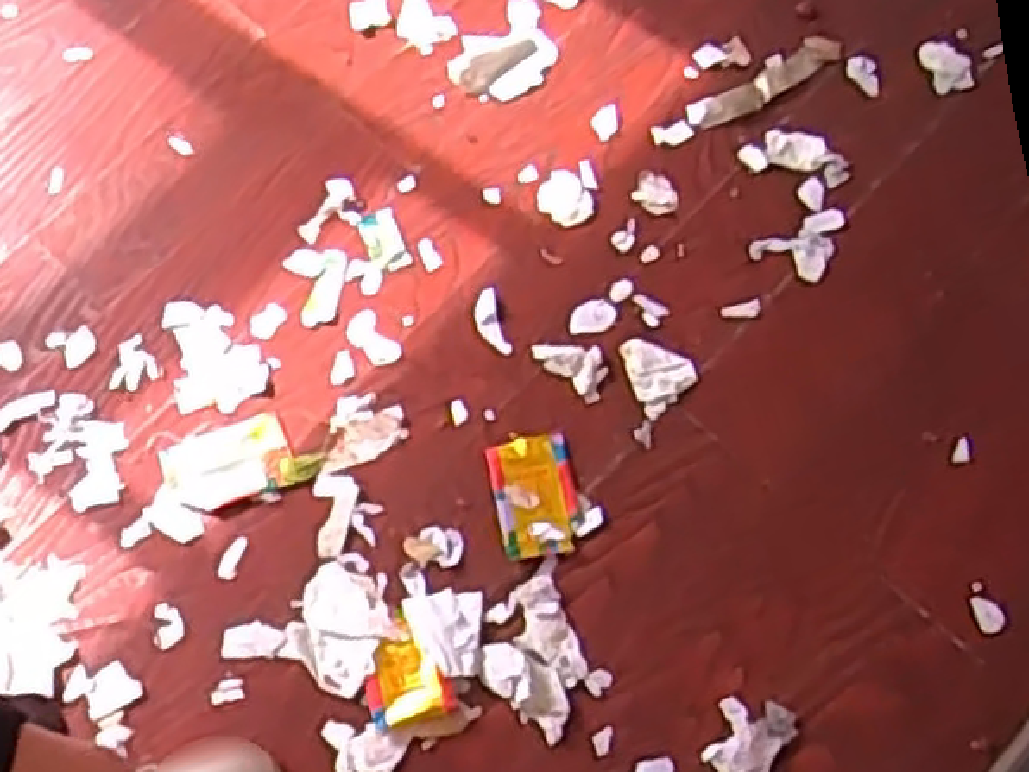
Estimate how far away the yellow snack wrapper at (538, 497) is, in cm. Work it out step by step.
Endpoints: (518, 436), (543, 558)
Physical size ~ 14.3 cm
Size in pixels = sqrt((543 - 518)**2 + (558 - 436)**2) = 125 px
Focal length ~ 1200 px
Depth = focal length * physical size / size in pixels = 1200 * 14.3 / 125 = 137.3 cm
